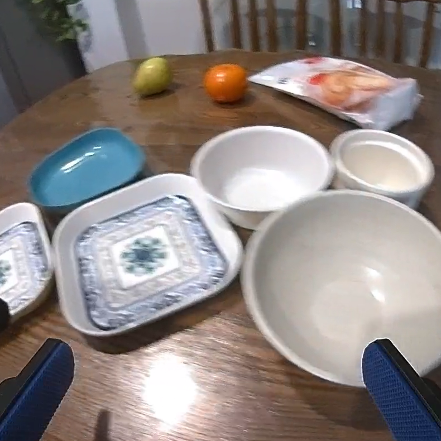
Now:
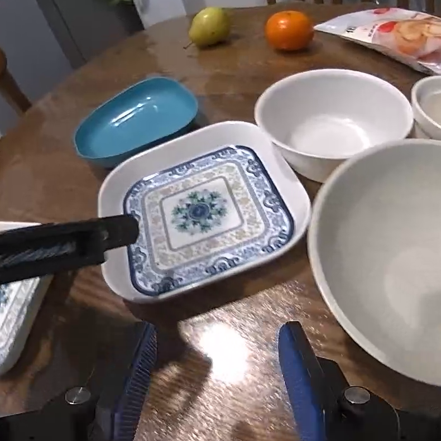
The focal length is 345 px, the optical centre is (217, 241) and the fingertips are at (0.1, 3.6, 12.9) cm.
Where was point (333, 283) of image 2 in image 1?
[267, 314]
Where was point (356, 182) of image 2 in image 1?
[283, 230]
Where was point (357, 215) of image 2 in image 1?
[285, 257]
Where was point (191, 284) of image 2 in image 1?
[140, 319]
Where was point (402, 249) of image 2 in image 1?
[326, 282]
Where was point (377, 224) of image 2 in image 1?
[303, 263]
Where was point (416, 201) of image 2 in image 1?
[336, 243]
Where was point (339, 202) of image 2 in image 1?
[269, 247]
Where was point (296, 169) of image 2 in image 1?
[230, 219]
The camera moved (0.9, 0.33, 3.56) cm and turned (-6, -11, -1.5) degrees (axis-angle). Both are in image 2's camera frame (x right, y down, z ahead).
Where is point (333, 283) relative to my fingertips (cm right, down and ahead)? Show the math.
In image 1: (267, 314)
Lens distortion: small
Without the rotation = (267, 314) rotated by (6, 11, 1.5) degrees = (334, 282)
Parallax in x = 334 − 333 = 1 px, too small to triangulate
Depth by eye ≈ 15.4 cm
Right of the camera ≈ 5.4 cm
Down from the camera ≈ 1.9 cm
Offset = (right, down, depth) − fingertips = (5.4, 1.9, 15.4) − (0.1, 3.6, 12.9) = (5.3, -1.7, 2.5) cm
Between the fingers? no
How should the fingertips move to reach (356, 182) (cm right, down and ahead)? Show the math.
In image 1: (283, 230)
Lens distortion: too large to triangulate
Depth by eye ≈ 18.0 cm
Right of the camera ≈ 7.8 cm
Down from the camera ≈ -3.3 cm
Offset = (right, down, depth) − fingertips = (7.8, -3.3, 18.0) − (0.1, 3.6, 12.9) = (7.7, -6.9, 5.1) cm
Between the fingers? no
